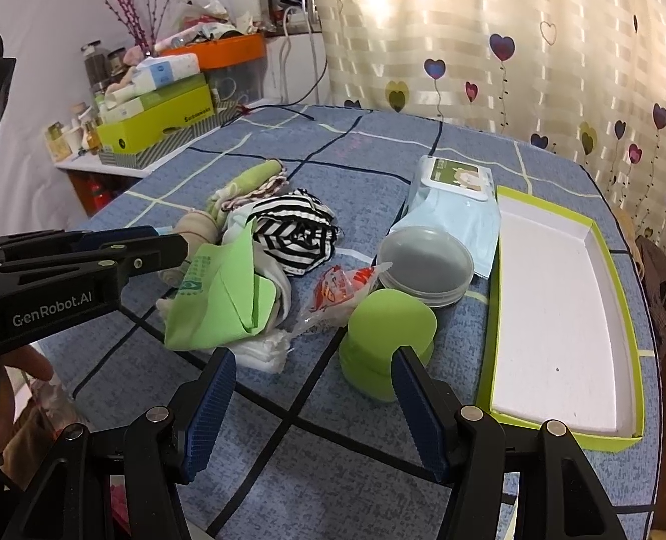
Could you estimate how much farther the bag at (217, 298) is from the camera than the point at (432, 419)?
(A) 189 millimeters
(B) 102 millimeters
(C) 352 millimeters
B

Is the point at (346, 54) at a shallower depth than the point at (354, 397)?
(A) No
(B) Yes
A

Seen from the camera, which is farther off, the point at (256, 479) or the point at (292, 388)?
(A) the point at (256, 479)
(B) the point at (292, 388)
B

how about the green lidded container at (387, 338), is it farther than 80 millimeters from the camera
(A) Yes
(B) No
A

